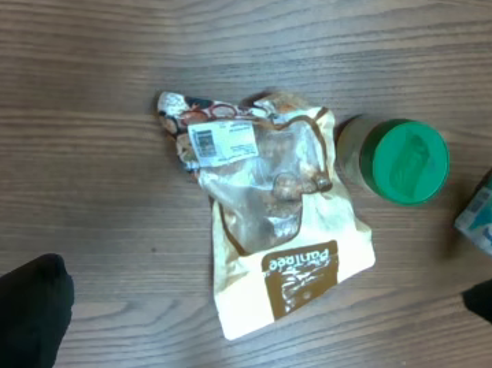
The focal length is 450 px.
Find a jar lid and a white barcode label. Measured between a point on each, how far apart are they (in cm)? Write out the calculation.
Jar lid: at (403, 152), depth ≈ 34.1 cm
White barcode label: at (221, 138), depth ≈ 34.6 cm
Offset across the image ≈ 14.1 cm
Depth offset = 34.6 - 34.1 = 0.5 cm
Total distance = sqrt(offset across the image^2 + depth offset^2) = sqrt(14.1^2 + 0.5^2) = 14.1 cm
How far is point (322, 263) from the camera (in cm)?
39.3
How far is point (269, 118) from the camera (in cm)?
35.8
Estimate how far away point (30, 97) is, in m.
0.350
